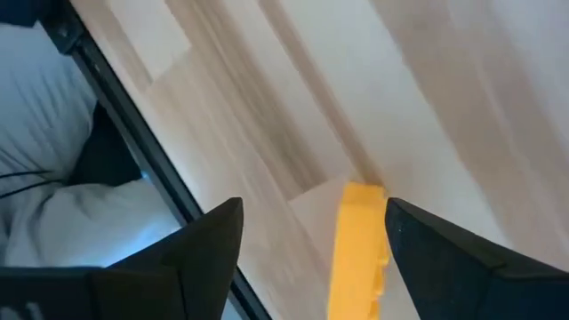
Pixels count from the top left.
[request] The yellow block @ x=357, y=249 or point x=302, y=137: which one is farther away from the camera?
a. point x=302, y=137 b. the yellow block @ x=357, y=249
[reply] a
[request] Point x=144, y=42 — depth?
a. 252 mm b. 162 mm
[reply] b
[request] Tell me which of point x=273, y=60 and point x=223, y=269 sits nearer to the lens.
a. point x=273, y=60 b. point x=223, y=269
[reply] b
[request] How much greater is the camera distance to point x=328, y=112 than to point x=417, y=230?
a. 11 mm b. 34 mm c. 19 mm d. 58 mm
[reply] d
[request] For the log: distance between point x=417, y=230 and the yellow block @ x=357, y=249?
a. 41 mm b. 23 mm
[reply] a
[request] So how far away from us is point x=463, y=34 in this picture?
a. 44 mm b. 71 mm c. 117 mm
[reply] c
[request] Between point x=273, y=60 and point x=463, y=34, how far is it?
a. 84 mm b. 52 mm
[reply] a
